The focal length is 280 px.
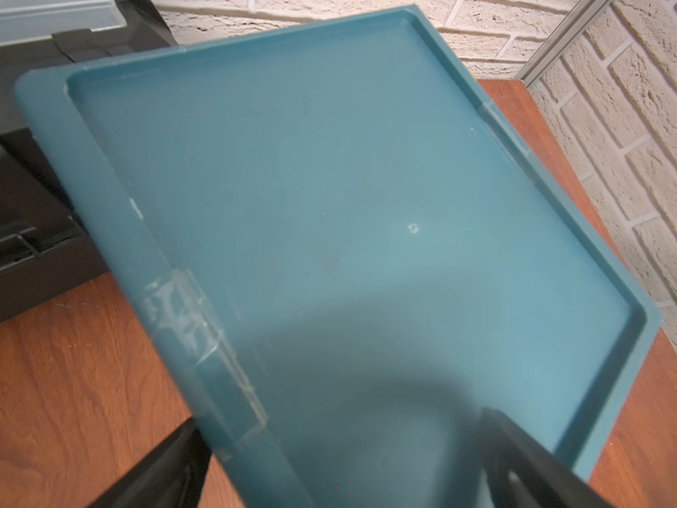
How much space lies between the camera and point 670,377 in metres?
0.423

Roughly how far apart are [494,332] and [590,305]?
0.195 ft

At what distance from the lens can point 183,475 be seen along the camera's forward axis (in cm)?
7.5

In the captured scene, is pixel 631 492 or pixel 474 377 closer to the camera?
pixel 474 377

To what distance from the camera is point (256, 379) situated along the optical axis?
82 millimetres

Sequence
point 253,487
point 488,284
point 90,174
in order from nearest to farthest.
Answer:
point 253,487 → point 90,174 → point 488,284

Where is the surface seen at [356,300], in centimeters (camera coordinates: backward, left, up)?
(-10.0, -0.7, -1.5)

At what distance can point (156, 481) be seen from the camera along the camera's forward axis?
0.066 metres

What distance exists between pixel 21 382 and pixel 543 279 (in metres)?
0.384

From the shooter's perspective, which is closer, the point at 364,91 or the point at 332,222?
the point at 332,222

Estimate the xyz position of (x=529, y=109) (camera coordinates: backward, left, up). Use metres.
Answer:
(-0.571, -0.393, 0.277)

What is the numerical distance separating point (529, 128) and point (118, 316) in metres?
0.707

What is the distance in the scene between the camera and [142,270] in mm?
81

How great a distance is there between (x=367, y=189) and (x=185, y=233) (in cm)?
6.9

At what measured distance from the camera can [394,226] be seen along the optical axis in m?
0.116

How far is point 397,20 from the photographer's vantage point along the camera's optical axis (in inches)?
6.55

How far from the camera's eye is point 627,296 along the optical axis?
0.439 feet

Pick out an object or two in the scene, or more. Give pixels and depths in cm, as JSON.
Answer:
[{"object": "cabinet", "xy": [10, 203], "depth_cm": 16.5}]
